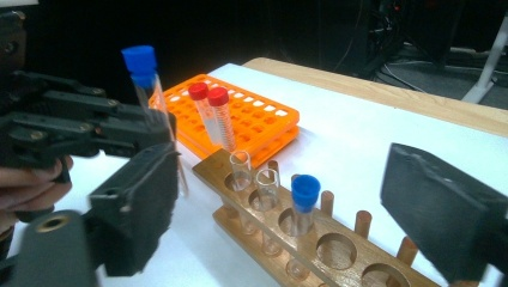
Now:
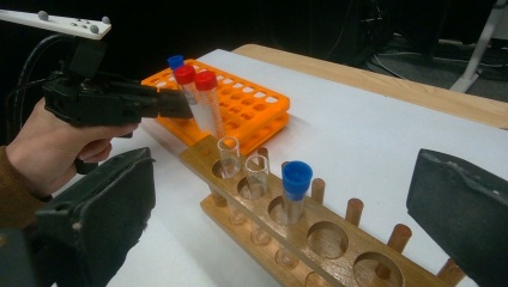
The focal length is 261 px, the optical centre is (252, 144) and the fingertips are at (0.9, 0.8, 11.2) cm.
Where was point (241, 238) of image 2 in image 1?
[252, 249]
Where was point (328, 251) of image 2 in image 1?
[339, 263]
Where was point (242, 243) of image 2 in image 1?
[254, 254]
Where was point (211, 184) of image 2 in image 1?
[223, 196]
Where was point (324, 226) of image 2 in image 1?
[333, 238]
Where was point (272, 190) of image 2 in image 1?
[282, 202]
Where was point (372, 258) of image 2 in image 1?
[381, 270]
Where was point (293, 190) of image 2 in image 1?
[302, 202]
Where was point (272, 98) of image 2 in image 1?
[282, 111]
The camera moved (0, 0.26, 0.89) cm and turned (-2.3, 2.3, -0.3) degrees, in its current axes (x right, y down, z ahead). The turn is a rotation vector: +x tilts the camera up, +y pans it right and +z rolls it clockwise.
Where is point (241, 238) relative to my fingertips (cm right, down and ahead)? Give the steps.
Same point in image 1: (252, 249)
Lens distortion: small
Corrected for the turn = (252, 249) rotated by (2.3, -2.3, 0.3) degrees = (241, 237)
Parallax in y = 237 - 238 = -1 px, too small to triangulate
Depth by eye ~ 23.2 cm
Right of the camera = (x - centre x) * depth / focal length = (241 - 252) * 23.2 / 261 = -1.0 cm
Down from the camera = (y - centre y) * depth / focal length = (238 - 144) * 23.2 / 261 = 8.4 cm
Offset = (right, down, depth) - fingertips = (-1.0, 8.4, 23.2) - (0.9, 0.8, 11.2) = (-1.9, 7.6, 12.0) cm
Between the fingers? no
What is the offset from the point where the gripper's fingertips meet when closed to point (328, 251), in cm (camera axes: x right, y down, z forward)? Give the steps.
Same point in image 1: (339, 263)
Lens distortion: small
Corrected for the turn = (339, 263) rotated by (2.3, -2.3, 0.3) degrees = (326, 250)
Parallax in x = 326 - 328 = -2 px, too small to triangulate
Depth by eye ~ 14.7 cm
Right of the camera = (x - centre x) * depth / focal length = (328 - 252) * 14.7 / 261 = 4.3 cm
Down from the camera = (y - centre y) * depth / focal length = (251 - 144) * 14.7 / 261 = 6.0 cm
Offset = (right, down, depth) - fingertips = (4.3, 6.0, 14.7) - (0.9, 0.8, 11.2) = (3.4, 5.2, 3.5) cm
Between the fingers? no
